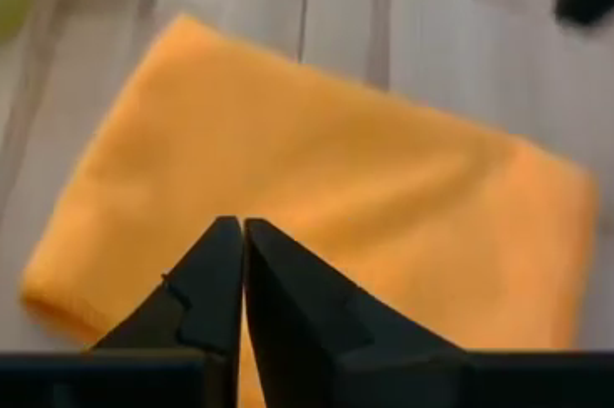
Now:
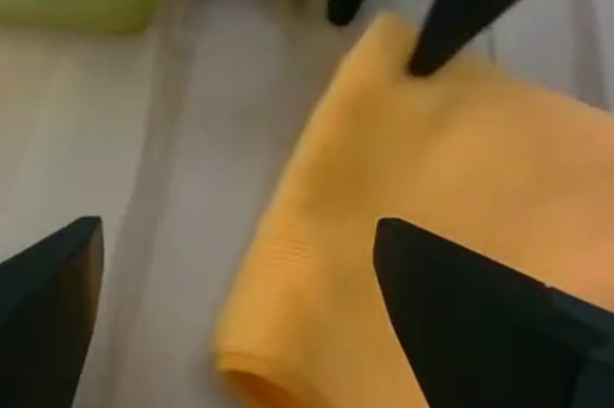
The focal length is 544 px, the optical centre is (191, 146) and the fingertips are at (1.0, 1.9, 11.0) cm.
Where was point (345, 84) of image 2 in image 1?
[142, 75]
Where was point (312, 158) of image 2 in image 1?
[108, 133]
